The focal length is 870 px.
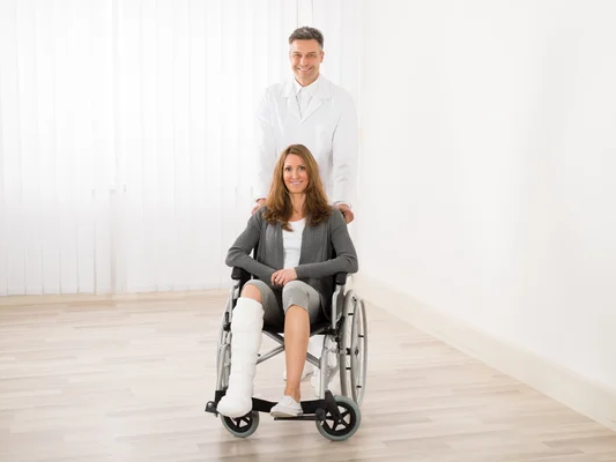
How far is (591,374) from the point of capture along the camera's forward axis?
134 inches

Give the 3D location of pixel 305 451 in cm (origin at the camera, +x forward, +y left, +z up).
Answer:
(298, 1, -75)

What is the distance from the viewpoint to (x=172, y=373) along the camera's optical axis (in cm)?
391

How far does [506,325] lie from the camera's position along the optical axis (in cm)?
400

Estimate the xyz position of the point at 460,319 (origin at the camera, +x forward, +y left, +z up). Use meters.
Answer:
(4.45, -0.78, -0.45)

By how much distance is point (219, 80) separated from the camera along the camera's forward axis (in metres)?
5.54

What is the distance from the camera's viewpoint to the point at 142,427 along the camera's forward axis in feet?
10.5

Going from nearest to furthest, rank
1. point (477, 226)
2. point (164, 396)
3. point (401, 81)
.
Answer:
point (164, 396) → point (477, 226) → point (401, 81)

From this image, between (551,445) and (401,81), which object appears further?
(401,81)

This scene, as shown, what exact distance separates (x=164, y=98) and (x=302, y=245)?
2.51m

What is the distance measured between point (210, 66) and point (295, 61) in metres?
1.94

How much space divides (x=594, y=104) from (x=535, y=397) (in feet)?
3.98

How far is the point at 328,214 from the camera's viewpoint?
3305 millimetres

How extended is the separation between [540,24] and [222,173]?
8.20 ft

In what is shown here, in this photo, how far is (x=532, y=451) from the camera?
3014 millimetres

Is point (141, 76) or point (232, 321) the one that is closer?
point (232, 321)

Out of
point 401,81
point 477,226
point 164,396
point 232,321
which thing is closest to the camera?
point 232,321

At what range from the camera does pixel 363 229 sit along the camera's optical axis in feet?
18.9

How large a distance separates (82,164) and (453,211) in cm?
232

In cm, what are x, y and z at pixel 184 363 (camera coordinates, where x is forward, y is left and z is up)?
(409, 58, -62)

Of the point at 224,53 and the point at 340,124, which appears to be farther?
the point at 224,53

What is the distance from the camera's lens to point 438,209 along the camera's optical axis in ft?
15.3

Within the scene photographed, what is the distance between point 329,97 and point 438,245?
4.21 ft
